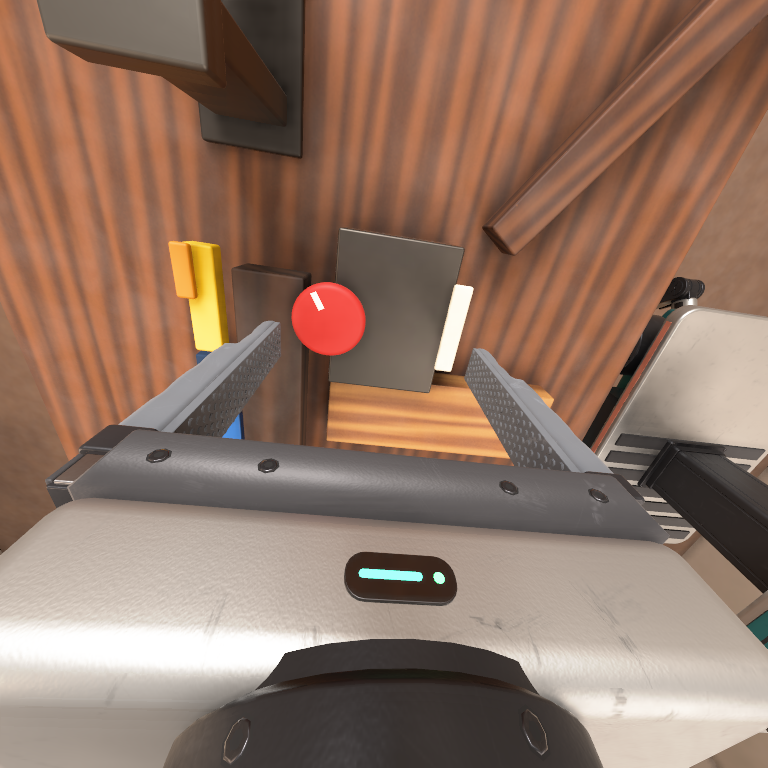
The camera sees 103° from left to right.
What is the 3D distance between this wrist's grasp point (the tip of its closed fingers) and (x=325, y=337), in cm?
4.0

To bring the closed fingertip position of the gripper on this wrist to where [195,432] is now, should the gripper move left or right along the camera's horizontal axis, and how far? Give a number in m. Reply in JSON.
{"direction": "left", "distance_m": 0.060}

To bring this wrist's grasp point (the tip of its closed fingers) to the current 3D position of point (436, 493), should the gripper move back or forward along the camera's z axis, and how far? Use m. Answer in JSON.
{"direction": "back", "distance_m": 0.137}

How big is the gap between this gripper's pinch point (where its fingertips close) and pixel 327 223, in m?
0.125

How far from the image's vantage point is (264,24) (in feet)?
0.623

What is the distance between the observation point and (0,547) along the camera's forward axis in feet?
5.229

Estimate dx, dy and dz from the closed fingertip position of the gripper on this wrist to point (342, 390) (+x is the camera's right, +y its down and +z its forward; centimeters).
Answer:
(-3.5, 2.8, 8.0)

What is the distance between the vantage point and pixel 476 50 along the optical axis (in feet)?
0.668

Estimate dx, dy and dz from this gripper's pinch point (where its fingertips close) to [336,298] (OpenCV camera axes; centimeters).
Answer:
(-2.7, -3.6, -0.3)

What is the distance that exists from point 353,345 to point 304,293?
0.159ft

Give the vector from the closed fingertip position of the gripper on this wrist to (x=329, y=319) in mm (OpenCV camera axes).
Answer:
(-33, -23, 4)

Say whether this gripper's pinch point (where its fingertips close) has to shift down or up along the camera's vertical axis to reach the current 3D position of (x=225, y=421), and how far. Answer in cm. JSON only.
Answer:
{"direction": "down", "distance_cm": 3.8}

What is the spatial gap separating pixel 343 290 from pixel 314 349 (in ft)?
0.157

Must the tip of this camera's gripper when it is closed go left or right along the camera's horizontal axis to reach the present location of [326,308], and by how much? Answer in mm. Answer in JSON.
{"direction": "left", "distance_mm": 35}

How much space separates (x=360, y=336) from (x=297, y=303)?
48 millimetres

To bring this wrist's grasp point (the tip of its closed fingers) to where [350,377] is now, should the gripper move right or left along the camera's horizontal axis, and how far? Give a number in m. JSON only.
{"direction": "left", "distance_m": 0.024}

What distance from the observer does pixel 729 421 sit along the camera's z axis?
1.902ft

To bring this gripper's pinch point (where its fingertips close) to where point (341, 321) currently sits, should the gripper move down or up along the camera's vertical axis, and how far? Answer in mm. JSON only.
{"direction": "up", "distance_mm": 22}

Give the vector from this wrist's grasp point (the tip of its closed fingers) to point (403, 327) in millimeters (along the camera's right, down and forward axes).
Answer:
(20, -23, 33)

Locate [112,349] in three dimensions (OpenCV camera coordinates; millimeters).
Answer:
(-263, -33, 294)
